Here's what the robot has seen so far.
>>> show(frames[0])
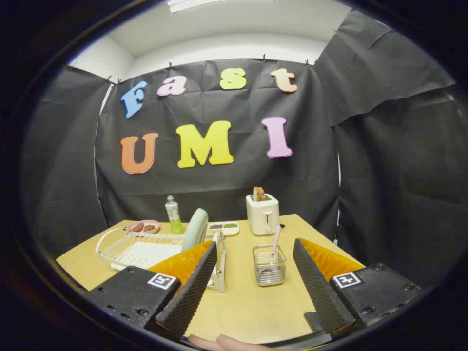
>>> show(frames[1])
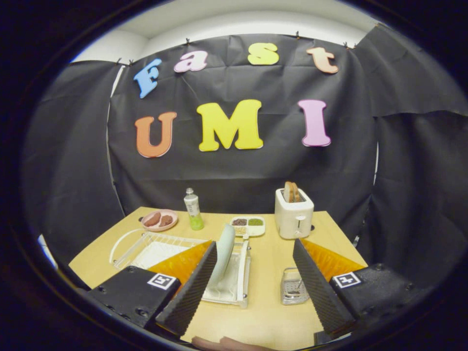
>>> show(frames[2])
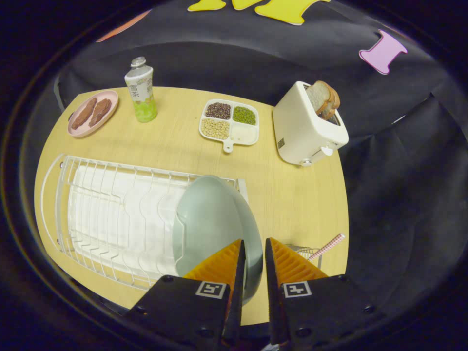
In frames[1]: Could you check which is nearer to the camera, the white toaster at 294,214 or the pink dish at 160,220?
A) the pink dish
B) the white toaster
B
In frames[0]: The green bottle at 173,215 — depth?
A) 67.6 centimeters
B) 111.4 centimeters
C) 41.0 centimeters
A
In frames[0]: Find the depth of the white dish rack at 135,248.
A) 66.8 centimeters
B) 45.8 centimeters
B
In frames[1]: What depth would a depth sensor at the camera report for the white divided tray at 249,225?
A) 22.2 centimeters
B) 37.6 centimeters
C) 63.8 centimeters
C
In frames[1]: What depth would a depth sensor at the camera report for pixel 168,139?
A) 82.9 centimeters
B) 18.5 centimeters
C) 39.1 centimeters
A
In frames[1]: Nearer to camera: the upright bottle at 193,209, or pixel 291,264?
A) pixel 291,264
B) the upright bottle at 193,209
A
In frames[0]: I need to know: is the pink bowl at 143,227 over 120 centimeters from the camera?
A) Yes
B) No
B
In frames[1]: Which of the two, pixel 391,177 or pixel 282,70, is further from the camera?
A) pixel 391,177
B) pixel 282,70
B
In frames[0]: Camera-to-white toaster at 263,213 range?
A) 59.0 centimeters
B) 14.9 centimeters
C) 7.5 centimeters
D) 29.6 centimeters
A
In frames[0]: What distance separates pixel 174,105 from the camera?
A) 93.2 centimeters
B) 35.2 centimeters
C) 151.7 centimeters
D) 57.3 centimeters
A
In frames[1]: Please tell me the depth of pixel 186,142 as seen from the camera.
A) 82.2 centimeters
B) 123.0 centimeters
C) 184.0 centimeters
A
